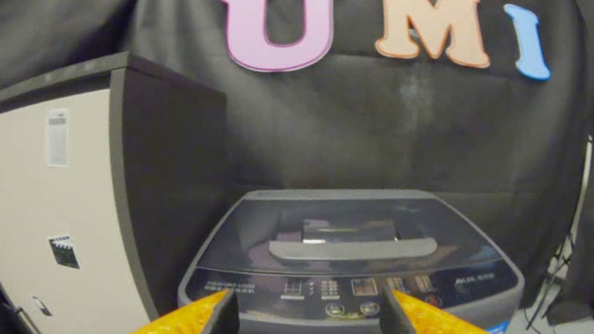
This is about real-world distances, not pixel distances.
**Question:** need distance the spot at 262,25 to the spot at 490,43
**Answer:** It comes to 55.9 cm.

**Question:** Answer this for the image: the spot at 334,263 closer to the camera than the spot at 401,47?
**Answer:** yes

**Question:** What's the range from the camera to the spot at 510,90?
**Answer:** About 56.9 cm.

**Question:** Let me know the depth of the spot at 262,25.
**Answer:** It's 58.7 cm away.

